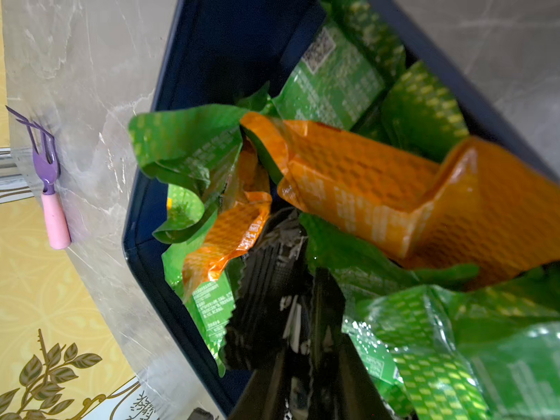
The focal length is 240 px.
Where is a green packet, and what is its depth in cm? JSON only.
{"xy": [335, 85], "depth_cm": 9.6}
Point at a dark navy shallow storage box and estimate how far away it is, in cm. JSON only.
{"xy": [239, 44], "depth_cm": 9.5}
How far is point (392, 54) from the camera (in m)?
0.096
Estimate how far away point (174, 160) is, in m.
0.088
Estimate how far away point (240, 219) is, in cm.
11.2
